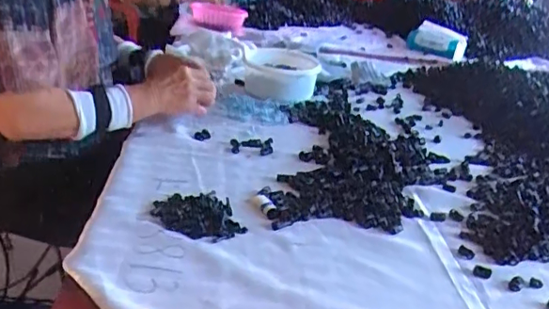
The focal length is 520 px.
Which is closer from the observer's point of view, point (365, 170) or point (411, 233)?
point (411, 233)

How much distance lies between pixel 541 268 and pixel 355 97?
593 millimetres

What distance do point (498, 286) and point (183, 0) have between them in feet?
5.08

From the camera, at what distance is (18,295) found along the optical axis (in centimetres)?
87.6

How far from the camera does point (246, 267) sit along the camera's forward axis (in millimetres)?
599

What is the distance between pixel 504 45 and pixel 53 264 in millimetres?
1491

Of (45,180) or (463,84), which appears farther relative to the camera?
(463,84)

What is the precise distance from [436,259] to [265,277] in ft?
0.73

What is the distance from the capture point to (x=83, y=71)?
33.56 inches

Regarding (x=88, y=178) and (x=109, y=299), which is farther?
(x=88, y=178)

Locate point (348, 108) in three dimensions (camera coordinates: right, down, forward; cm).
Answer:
(15.3, -9.5, 108.4)

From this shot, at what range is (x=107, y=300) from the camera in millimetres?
523

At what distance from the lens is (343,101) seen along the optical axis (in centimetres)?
112.6

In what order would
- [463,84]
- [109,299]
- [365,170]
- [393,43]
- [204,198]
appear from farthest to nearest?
[393,43]
[463,84]
[365,170]
[204,198]
[109,299]

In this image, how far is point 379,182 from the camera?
2.552 ft

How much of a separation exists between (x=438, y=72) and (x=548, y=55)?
568 mm

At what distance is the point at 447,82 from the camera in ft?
4.16

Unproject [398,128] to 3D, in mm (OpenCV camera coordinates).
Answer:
(244, -51, 1032)

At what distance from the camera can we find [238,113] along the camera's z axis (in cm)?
99.8

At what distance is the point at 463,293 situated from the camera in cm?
59.3

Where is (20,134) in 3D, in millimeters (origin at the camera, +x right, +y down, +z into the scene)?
(-368, -29, 757)

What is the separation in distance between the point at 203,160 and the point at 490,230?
0.43 meters

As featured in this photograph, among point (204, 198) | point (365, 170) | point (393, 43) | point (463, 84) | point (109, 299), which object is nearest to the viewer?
point (109, 299)
